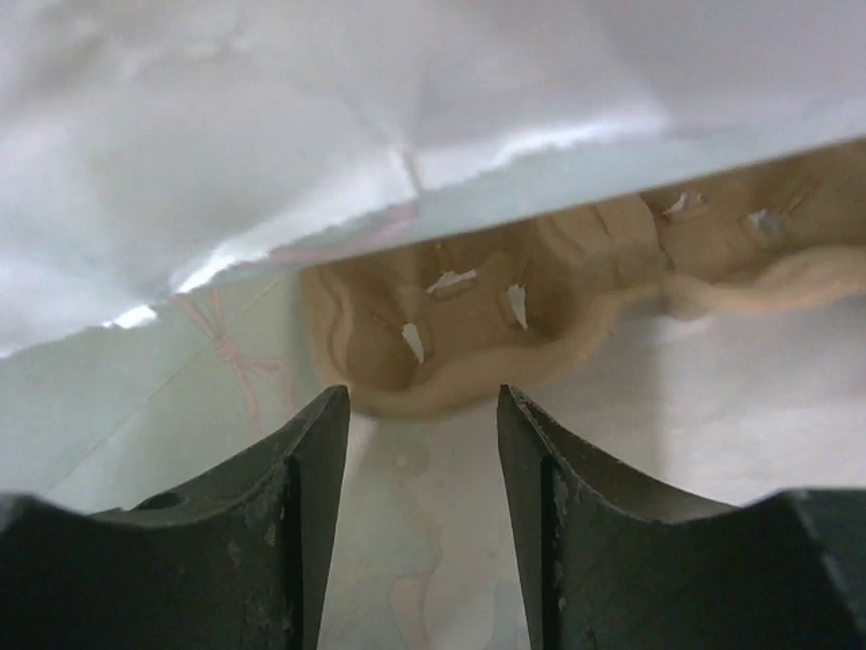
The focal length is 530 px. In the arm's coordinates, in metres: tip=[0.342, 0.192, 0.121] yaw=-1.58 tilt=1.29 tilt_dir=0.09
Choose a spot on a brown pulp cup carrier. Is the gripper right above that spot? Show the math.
Brown pulp cup carrier: pixel (425, 325)
Spot straight below the gripper: (441, 413)
Gap right in the image ≈ -0.006 m
Gap up in the image ≈ 0.033 m
Image right, in the arm's axes = (cos(yaw), sin(yaw)) = (cos(-1.58), sin(-1.58)) = (-0.009, -1.000)
Image up, in the arm's axes = (-sin(yaw), cos(yaw)) = (1.000, -0.009)
Move = gap right × image right + gap up × image up = -0.006 × (-0.009, -1.000) + 0.033 × (1.000, -0.009) = (0.033, 0.006) m
Target = tip + move = (0.342, 0.192) + (0.033, 0.006) = (0.375, 0.198) m
Length of the move = √(0.033² + 0.006²) = 0.034 m
Lined up (within 0.02 m)? 0.034 ≥ 0.02, so no
